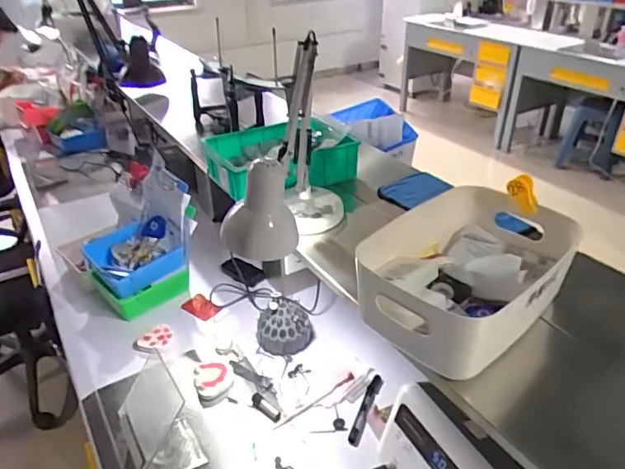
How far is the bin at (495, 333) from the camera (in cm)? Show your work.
Edges: (541, 205), (421, 365)
Physical size parallel to the image plane ≈ 27.8 cm
Size in pixels = √((541 - 421)² + (365 - 205)²) = 200 px
Focal length ≈ 500 px
Distance = focal length · physical size / size in pixels = 500 · 27.8 / 200 = 69.5 cm
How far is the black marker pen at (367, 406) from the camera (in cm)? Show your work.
Edges: (379, 374), (351, 445)
Physical size parallel to the image plane ≈ 13.2 cm
Size in pixels = √((379 - 351)² + (445 - 374)²) = 76 px
Distance = focal length · physical size / size in pixels = 500 · 13.2 / 76 = 86.8 cm
